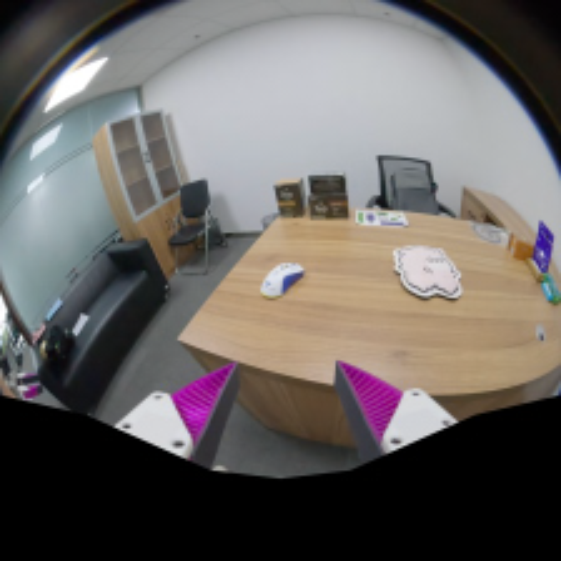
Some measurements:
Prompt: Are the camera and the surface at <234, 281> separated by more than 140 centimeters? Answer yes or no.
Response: No

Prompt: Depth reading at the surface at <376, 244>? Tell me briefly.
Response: The depth of the surface at <376, 244> is 62.9 centimeters.

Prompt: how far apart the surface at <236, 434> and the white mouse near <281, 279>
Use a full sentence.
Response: Taking depth into account, the surface at <236, 434> and the white mouse near <281, 279> are 90.4 centimeters apart.

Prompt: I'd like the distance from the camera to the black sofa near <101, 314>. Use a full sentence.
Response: The photo places the black sofa near <101, 314> at a depth of 132.4 centimeters.

